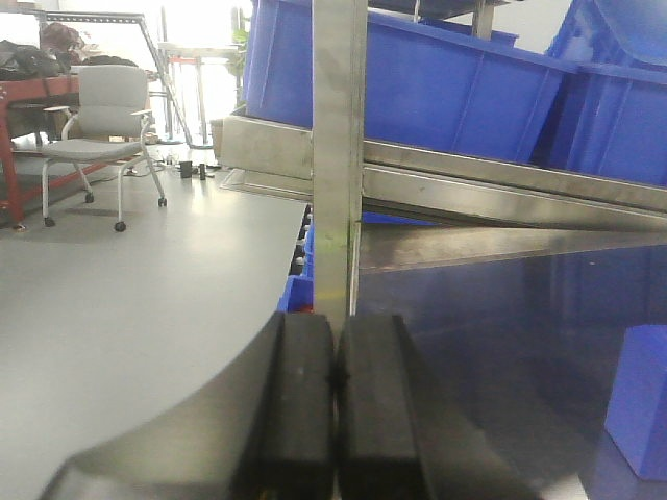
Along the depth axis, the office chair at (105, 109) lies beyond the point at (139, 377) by 129.1cm.
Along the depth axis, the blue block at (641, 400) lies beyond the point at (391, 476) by 20.7cm.
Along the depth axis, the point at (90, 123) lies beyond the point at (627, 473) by 250.4cm.
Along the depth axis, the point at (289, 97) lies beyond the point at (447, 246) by 10.4cm.
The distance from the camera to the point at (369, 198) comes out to 67.4cm.
